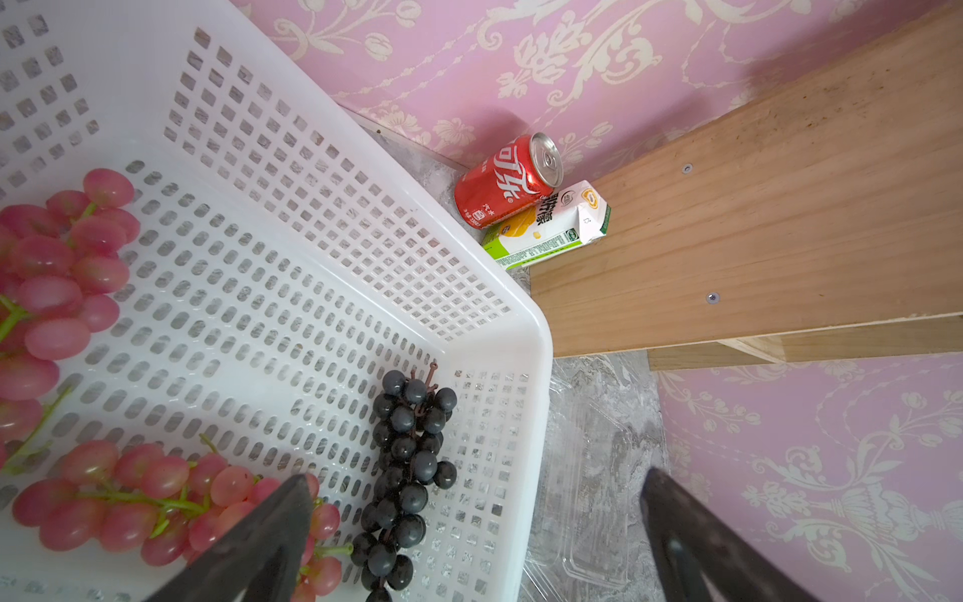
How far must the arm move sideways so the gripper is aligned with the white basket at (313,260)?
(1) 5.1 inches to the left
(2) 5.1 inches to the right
1
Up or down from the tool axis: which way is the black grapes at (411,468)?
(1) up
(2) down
2
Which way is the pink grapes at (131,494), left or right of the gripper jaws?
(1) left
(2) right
1
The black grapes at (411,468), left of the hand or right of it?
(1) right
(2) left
2
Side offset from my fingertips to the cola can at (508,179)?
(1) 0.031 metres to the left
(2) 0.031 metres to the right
2
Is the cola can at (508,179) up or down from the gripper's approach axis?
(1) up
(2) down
1
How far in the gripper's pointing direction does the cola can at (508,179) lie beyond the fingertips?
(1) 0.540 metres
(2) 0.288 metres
2
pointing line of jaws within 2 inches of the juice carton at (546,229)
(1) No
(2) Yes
1
